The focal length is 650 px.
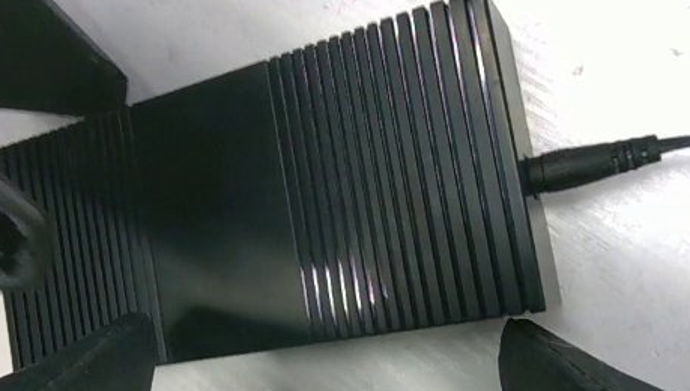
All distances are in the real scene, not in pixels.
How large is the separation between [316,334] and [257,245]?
0.079 ft

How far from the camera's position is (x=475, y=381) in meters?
0.152

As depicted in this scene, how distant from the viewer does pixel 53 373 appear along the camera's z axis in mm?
102

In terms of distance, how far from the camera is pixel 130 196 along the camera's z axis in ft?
0.528

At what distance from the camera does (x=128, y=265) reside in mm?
159

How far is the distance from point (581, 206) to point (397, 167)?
44mm

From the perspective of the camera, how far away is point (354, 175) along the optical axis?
0.139m

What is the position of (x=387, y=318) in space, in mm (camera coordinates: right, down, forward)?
(9, 26, 135)

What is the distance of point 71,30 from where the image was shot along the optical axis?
17.3 centimetres

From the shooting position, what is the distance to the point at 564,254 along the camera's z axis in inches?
5.80

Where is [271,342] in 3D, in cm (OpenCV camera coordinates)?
(-1.6, 3.3, 14.4)

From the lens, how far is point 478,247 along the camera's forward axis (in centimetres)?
12.8

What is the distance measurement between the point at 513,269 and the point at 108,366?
0.256 feet

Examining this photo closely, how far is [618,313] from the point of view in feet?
0.466

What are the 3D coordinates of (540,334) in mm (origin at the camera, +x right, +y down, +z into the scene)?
(39, 28, 128)

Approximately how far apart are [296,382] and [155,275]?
0.152 ft

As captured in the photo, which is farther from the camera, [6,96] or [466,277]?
[6,96]

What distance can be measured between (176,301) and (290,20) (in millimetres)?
80

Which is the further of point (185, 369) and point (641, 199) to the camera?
point (185, 369)

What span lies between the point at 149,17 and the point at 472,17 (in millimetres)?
106
